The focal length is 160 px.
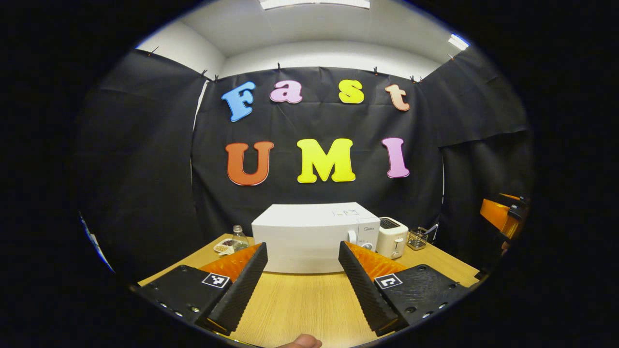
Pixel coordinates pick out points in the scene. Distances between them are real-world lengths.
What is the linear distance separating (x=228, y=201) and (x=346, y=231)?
0.74 meters

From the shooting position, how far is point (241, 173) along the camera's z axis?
87.6 centimetres

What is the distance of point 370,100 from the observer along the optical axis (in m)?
0.93

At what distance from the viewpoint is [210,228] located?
826 mm

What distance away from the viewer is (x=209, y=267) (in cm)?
7.7

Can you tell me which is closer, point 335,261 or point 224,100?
point 335,261

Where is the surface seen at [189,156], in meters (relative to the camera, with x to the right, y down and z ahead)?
(-0.752, -0.136, 0.770)

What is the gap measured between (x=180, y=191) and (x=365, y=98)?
141.0 cm

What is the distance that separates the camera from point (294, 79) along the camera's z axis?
0.93 metres

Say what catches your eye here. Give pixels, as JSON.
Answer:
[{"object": "wooden table", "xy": [299, 304]}]

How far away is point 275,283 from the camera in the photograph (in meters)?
0.38

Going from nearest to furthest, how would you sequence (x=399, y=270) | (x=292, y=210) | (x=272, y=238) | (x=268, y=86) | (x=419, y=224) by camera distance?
(x=399, y=270) < (x=272, y=238) < (x=292, y=210) < (x=419, y=224) < (x=268, y=86)

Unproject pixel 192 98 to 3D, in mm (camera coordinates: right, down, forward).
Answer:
(-812, -616, 730)

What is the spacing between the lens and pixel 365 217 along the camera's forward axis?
17.87 inches

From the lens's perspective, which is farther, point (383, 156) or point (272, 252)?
point (383, 156)

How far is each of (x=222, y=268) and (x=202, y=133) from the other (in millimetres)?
1074

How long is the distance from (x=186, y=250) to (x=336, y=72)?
1756mm

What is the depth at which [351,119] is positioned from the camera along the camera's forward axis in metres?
0.92
